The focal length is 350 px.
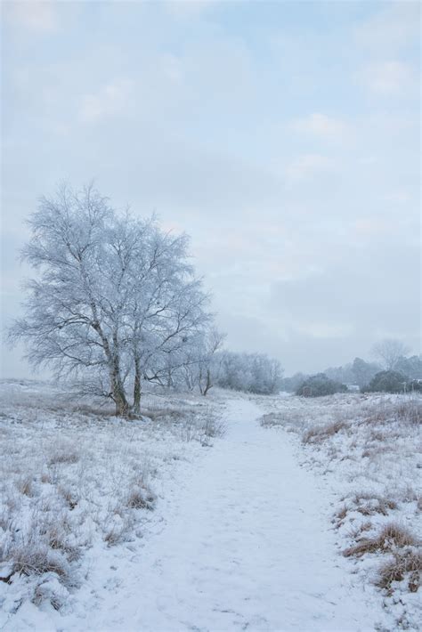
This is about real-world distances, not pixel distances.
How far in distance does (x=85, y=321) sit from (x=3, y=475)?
34.4 ft

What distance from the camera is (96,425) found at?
571 inches

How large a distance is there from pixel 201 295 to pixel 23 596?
15529 mm

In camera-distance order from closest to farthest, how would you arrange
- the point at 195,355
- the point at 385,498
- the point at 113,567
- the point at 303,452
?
the point at 113,567
the point at 385,498
the point at 303,452
the point at 195,355

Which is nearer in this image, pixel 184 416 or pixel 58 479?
pixel 58 479

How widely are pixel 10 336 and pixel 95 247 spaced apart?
218 inches

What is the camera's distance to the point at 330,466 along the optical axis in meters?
9.59

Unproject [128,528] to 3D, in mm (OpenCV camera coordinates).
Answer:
(-1288, 3322, 5449)

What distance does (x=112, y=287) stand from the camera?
1563 cm

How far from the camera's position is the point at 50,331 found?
1583 centimetres

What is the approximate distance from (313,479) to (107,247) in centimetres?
1350

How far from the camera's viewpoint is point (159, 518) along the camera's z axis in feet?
20.0

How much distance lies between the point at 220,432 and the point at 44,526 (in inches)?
465

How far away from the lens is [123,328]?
16219 mm

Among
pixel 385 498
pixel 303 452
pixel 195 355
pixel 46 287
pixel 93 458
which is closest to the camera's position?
pixel 385 498

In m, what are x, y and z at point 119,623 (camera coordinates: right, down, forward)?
(-0.91, 3.08, 3.49)

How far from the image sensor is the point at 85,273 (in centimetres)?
1573

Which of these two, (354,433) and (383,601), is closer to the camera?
(383,601)

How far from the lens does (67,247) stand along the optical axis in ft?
53.3

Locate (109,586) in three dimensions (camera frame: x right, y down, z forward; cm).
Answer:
(-119, 317, 409)

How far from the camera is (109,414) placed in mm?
17375

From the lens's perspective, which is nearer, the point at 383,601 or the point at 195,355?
the point at 383,601

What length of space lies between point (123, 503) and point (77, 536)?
1350 mm
